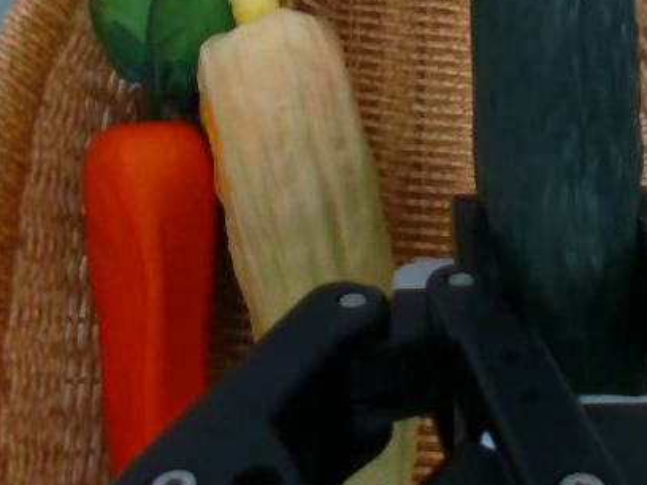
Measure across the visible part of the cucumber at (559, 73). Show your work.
Physical size ≈ 2.8 cm
Endpoints: (474, 81), (640, 67)
Size in the image = √((640 - 474)² + (81 - 67)²) = 167 px
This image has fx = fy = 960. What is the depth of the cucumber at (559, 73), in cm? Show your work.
Distance = focal length × physical size / size in the image = 960 × 2.8 / 167 = 16.1 cm
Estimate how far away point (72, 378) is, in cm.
32.4
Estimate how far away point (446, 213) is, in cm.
35.0
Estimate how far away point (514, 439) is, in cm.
10.2
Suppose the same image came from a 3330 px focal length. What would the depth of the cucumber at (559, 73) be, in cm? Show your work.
Distance = focal length × physical size / size in the image = 3330 × 2.8 / 167 = 55.8 cm
